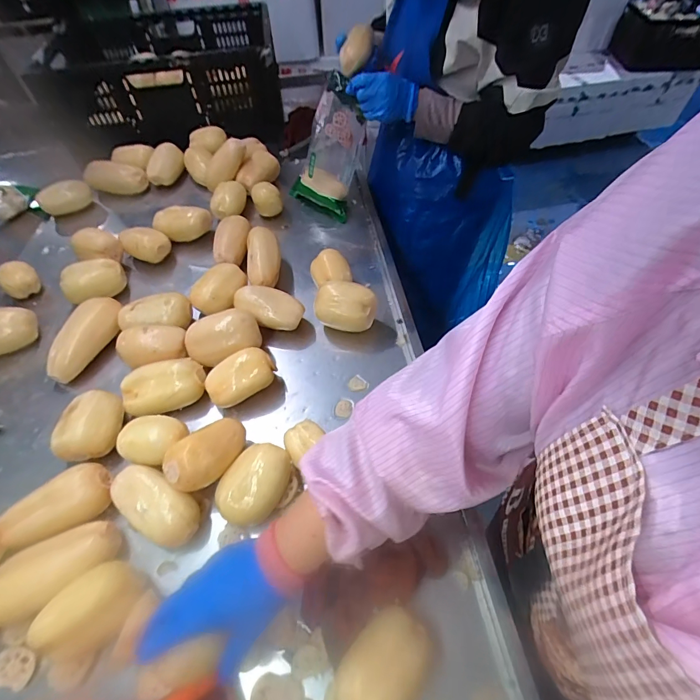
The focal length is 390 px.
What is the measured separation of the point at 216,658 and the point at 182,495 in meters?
0.19

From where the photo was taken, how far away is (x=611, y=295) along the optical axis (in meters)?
0.20

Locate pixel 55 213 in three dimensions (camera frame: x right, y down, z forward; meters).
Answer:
(-0.685, -0.318, 0.894)

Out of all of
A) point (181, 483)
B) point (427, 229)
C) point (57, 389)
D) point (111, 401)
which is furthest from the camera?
point (427, 229)

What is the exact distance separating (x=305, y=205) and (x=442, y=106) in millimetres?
360

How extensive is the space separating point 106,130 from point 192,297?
2.109 ft

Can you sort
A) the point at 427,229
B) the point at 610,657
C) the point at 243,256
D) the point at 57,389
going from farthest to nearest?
the point at 427,229 > the point at 243,256 > the point at 57,389 > the point at 610,657

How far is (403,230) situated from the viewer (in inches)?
35.01

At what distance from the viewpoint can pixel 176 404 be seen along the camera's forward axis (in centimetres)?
60.4

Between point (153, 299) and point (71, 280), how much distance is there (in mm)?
181

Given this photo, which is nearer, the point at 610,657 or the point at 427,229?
the point at 610,657

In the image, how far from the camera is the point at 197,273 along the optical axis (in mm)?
857

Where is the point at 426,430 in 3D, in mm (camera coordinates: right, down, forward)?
(61, 64, 309)

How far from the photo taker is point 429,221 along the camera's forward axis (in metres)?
0.88

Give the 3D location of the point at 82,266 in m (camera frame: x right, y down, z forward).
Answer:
(-0.499, -0.157, 0.719)

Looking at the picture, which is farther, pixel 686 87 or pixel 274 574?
pixel 686 87

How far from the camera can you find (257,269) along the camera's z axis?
2.358ft

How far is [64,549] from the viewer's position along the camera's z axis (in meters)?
0.45

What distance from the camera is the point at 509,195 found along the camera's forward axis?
0.93 meters

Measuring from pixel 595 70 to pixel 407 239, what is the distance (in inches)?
67.62

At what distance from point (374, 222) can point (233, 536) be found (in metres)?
0.66

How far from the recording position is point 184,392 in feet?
1.98
